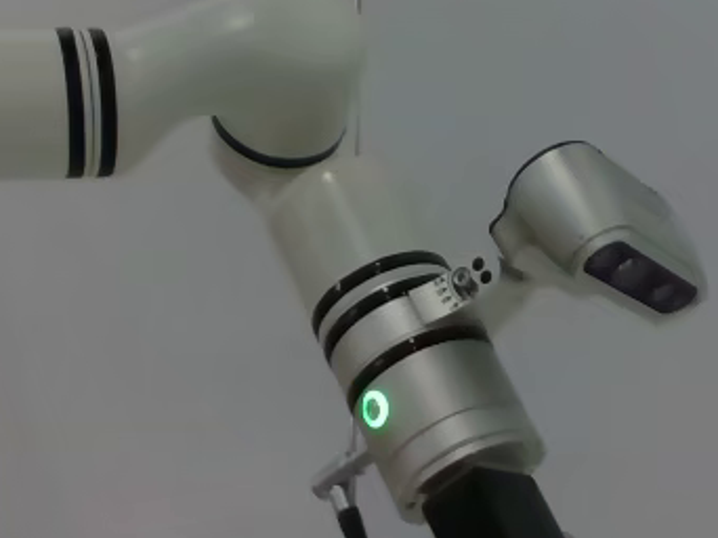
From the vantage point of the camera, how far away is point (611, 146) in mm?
761

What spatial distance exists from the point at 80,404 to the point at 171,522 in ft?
0.29

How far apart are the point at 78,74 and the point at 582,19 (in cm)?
41.0

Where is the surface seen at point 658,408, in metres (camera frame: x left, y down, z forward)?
(-0.185, 0.087, 0.781)

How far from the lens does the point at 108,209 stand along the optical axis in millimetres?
724

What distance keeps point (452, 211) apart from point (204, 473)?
0.21 m

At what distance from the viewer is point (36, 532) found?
2.442 feet

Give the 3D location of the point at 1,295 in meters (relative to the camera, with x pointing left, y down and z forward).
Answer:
(0.200, 0.015, 0.722)

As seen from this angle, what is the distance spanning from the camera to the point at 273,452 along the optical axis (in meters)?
0.75

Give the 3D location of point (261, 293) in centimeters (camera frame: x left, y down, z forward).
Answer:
(5.7, 1.4, 74.0)

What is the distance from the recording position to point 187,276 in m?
0.73

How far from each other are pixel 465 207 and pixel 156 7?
0.692ft

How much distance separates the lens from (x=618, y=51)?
75.5cm

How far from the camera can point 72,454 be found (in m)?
0.74

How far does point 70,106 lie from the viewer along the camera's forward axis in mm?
416

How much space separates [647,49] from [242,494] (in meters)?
0.36

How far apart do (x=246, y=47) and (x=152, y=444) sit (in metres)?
0.35

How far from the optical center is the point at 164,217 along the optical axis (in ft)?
2.39
